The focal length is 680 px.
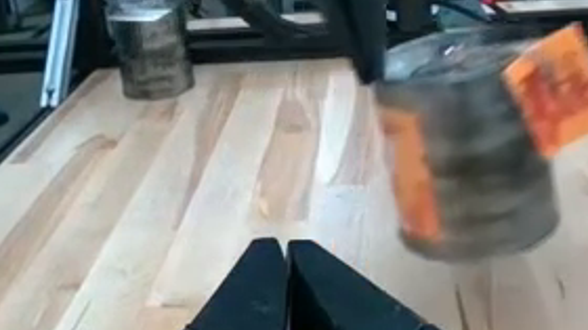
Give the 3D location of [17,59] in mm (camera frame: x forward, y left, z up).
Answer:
(802, 337, 128)

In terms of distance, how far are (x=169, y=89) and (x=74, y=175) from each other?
16.7cm

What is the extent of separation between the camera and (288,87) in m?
0.681

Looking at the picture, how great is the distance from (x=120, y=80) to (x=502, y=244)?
0.524 meters

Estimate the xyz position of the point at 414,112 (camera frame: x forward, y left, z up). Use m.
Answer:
(0.311, -0.053, 0.024)

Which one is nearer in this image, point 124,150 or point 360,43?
point 360,43

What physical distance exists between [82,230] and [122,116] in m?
0.199

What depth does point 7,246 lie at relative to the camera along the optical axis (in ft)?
1.499

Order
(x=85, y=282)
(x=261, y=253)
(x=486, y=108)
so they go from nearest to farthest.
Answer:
(x=261, y=253) → (x=486, y=108) → (x=85, y=282)

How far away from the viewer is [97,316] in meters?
0.386

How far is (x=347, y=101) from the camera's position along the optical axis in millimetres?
637

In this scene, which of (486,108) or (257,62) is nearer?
(486,108)

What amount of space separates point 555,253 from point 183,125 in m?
0.339

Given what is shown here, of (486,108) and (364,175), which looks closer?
(486,108)

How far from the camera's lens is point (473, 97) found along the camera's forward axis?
0.980 ft

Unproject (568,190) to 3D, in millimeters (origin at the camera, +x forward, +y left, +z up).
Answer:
(477, -183, -17)

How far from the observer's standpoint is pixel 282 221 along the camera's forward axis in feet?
1.522

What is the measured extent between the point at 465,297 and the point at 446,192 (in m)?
0.094

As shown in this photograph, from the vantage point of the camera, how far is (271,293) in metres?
0.084

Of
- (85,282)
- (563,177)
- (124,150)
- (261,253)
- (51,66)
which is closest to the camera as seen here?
(261,253)

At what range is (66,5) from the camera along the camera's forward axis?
72.6 centimetres

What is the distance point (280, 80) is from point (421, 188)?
39.7 centimetres

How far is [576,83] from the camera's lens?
0.304 meters
